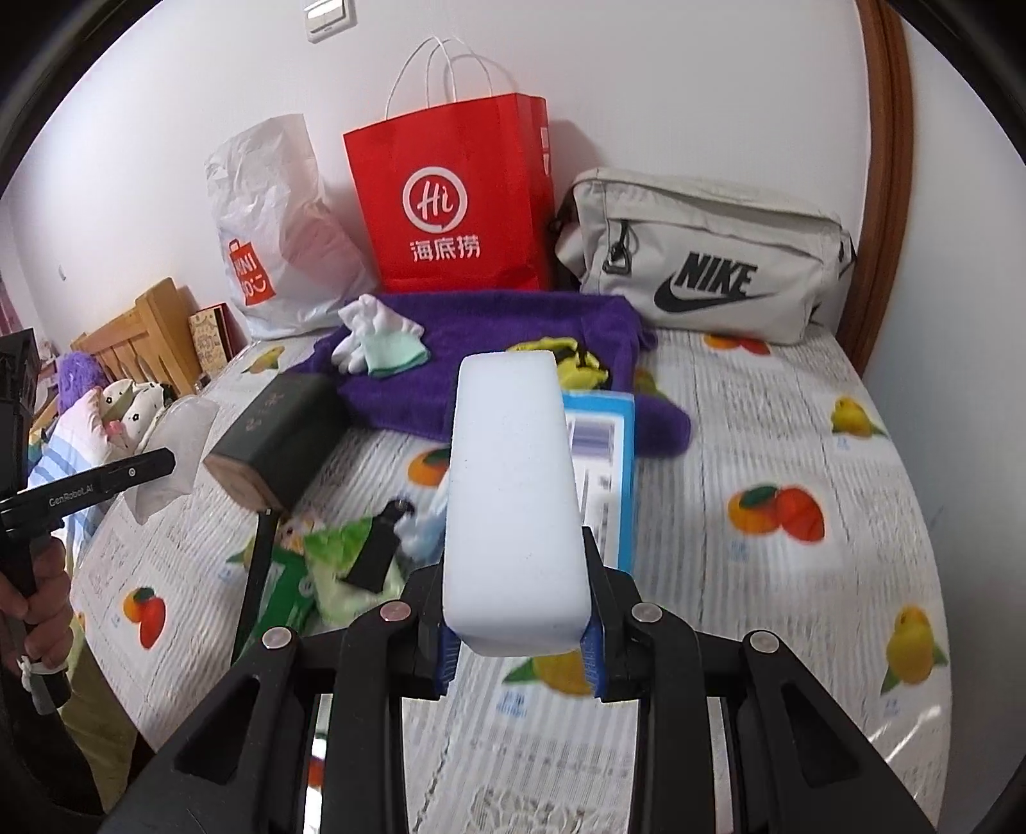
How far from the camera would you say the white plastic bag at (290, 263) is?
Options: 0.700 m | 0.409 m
0.409 m
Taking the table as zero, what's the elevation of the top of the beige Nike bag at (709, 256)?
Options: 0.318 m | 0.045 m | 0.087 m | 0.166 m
0.166 m
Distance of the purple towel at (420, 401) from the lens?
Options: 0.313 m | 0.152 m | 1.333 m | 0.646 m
0.313 m
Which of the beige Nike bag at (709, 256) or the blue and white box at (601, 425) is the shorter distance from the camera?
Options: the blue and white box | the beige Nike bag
the blue and white box
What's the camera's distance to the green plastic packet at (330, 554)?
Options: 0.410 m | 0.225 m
0.225 m
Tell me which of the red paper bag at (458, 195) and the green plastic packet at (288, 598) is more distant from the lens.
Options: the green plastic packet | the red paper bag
the red paper bag
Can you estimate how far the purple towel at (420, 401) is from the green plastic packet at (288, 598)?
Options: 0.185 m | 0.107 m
0.185 m
